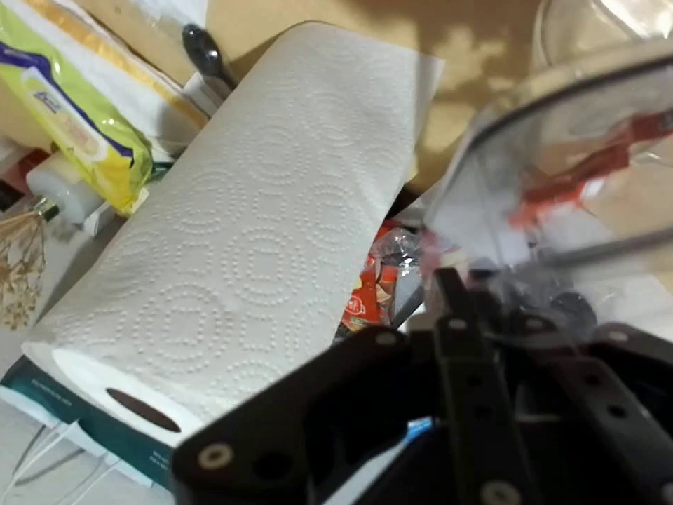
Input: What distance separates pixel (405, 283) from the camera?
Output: About 458 mm
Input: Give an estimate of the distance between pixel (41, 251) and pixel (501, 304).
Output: About 594 mm
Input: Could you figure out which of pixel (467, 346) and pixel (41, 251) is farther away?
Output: Pixel (41, 251)
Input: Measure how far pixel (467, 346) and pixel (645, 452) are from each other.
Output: About 44 mm
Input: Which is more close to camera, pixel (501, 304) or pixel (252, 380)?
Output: Pixel (501, 304)
